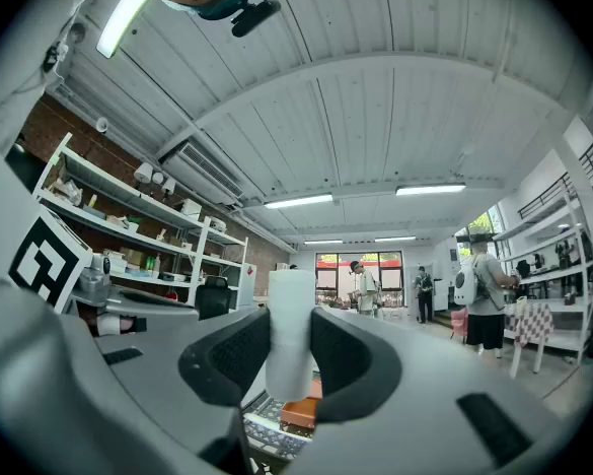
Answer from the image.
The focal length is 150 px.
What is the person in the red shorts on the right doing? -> The shorts are black, not red.
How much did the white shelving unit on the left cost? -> Can't tell from the photo.
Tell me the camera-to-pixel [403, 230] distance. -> 3.75 m
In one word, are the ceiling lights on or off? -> On
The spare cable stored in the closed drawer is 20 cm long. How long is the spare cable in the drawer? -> The spare cable is 20 cm long.
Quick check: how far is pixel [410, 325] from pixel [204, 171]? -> 5.82 m
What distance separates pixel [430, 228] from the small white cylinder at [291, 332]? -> 5.00 m
